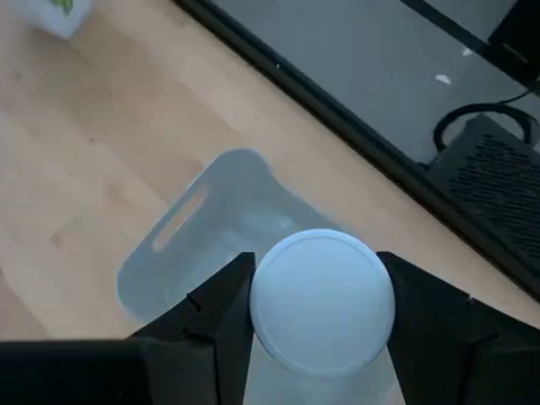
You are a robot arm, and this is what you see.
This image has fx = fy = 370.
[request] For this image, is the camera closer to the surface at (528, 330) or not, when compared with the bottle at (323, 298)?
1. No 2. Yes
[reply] 2.
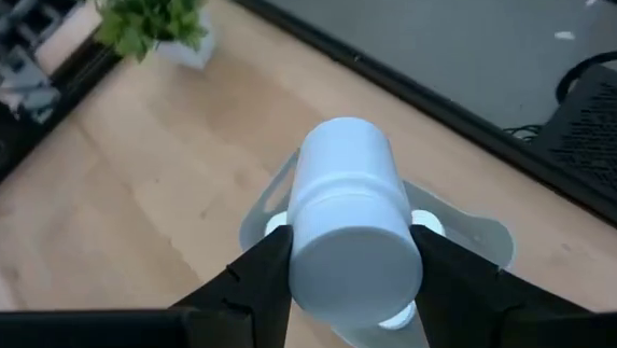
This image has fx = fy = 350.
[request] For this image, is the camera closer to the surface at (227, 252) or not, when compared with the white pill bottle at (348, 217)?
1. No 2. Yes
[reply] 1.
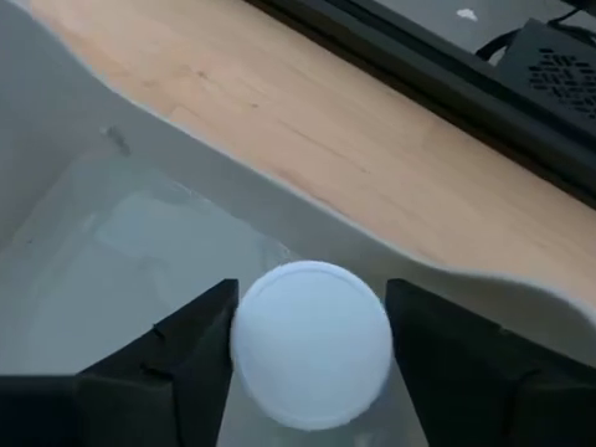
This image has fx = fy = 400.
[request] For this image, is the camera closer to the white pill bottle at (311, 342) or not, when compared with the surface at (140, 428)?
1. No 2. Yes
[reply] 1.
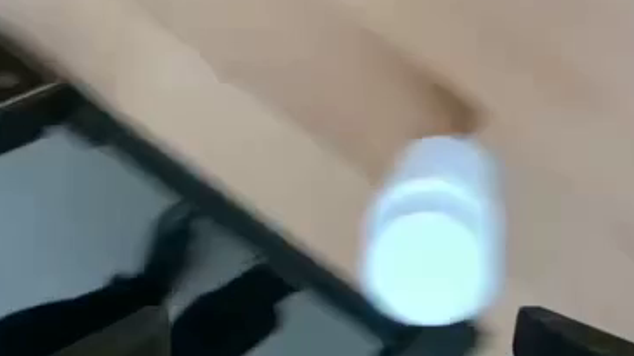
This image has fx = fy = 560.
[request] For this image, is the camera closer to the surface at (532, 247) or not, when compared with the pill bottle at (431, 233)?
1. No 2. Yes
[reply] 1.
